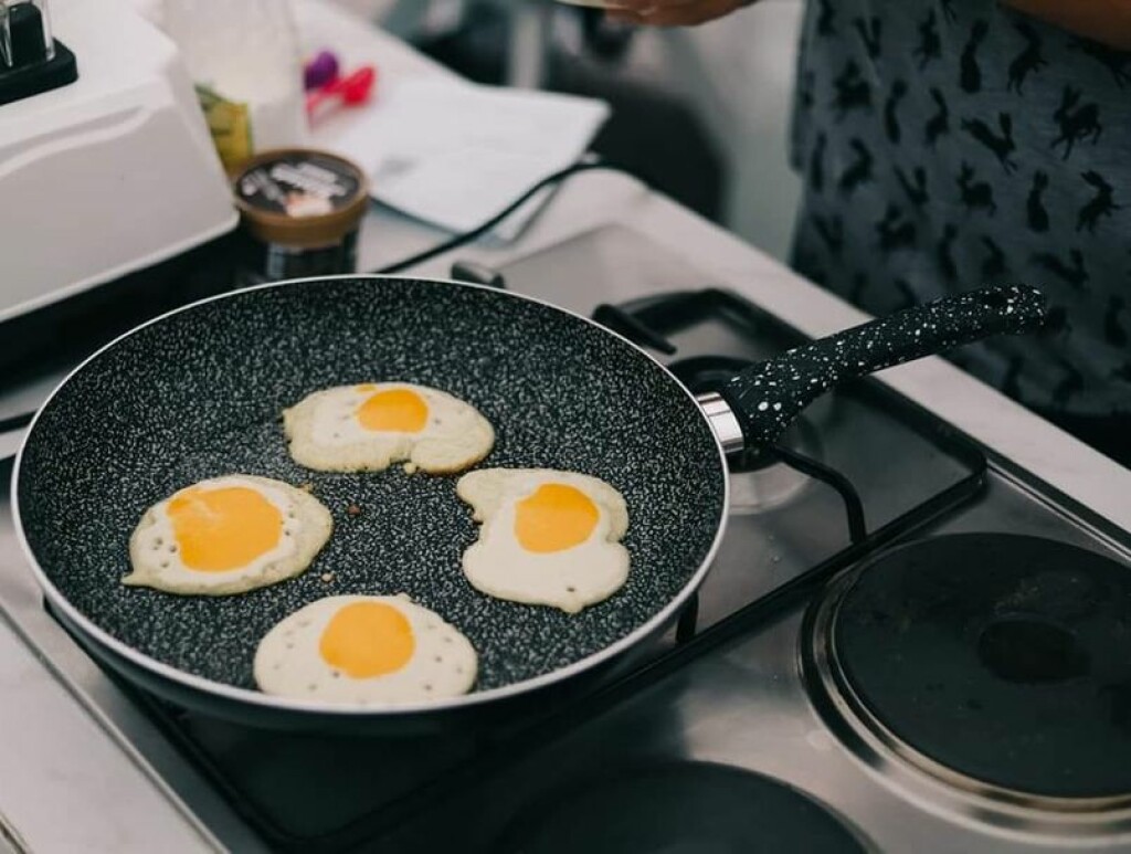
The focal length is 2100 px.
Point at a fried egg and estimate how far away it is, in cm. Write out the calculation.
Position in the image: (366, 653)
Edge pixels: (256, 651), (476, 657)
Size in the image = √((476 − 256)² + (657 − 651)²) = 220 px
True size ≈ 8.5 cm
Depth = focal length × true size / size in the image = 2100 × 8.5 / 220 = 81.1 cm
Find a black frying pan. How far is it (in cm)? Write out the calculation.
Position in the image: (409, 523)
Edge pixels: (20, 523), (1034, 325)
Size in the image = √((1034 − 20)² + (523 − 325)²) = 1033 px
True size ≈ 44.6 cm
Depth = focal length × true size / size in the image = 2100 × 44.6 / 1033 = 90.7 cm
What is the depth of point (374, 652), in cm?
81.3
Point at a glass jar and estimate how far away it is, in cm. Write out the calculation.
Position in the image: (298, 215)
Edge pixels: (254, 283), (336, 155)
Size in the image = √((336 − 254)² + (283 − 155)²) = 152 px
True size ≈ 7.4 cm
Depth = focal length × true size / size in the image = 2100 × 7.4 / 152 = 102.2 cm
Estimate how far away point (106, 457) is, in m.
0.909
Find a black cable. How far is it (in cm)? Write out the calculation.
Position in the image: (496, 218)
Edge pixels: (373, 272), (606, 162)
Size in the image = √((606 − 373)² + (272 − 162)²) = 258 px
True size ≈ 13.5 cm
Depth = focal length × true size / size in the image = 2100 × 13.5 / 258 = 109.9 cm
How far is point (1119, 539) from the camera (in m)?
0.911
